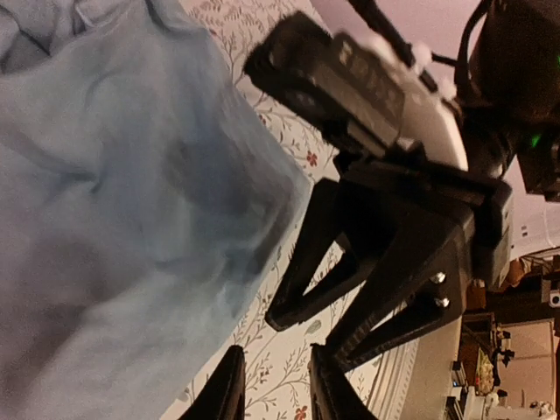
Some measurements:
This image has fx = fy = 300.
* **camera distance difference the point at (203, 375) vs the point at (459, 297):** 5.8 cm
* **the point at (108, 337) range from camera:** 11.1 cm
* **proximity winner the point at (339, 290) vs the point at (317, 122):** the point at (317, 122)
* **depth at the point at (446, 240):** 9.2 cm
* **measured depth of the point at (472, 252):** 10.0 cm
